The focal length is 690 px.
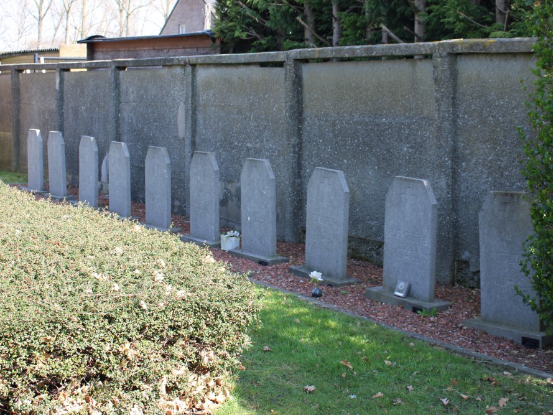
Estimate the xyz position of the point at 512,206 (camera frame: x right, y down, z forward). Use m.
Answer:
(2.09, -0.01, 6.11)

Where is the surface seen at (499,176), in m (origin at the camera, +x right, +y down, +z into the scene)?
(2.34, -0.33, 7.25)

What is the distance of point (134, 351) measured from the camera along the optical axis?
4143 millimetres

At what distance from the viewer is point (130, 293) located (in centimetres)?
432

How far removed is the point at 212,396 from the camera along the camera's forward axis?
4.82 meters

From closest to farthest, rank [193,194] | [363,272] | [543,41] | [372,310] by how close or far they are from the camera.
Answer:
[543,41], [372,310], [363,272], [193,194]

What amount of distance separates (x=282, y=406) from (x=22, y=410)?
182 centimetres

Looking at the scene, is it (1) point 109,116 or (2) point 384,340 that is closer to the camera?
(2) point 384,340

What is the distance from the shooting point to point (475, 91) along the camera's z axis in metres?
7.41

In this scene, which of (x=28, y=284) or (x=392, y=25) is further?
(x=392, y=25)

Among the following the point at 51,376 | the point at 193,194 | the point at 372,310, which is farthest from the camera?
the point at 193,194

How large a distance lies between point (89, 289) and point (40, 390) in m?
0.67

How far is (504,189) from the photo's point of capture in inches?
284

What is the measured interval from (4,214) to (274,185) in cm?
333

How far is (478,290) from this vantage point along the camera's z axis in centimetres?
752

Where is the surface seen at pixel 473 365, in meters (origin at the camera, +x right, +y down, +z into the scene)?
(1.56, 1.26, 5.50)

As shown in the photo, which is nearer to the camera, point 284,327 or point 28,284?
point 28,284

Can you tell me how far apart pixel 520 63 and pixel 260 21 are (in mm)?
8817

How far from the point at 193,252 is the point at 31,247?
4.03 feet

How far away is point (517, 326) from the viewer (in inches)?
243

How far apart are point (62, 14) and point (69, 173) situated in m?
46.5

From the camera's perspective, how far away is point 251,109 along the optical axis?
10526mm

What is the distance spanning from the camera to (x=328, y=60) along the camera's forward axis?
11.8 m
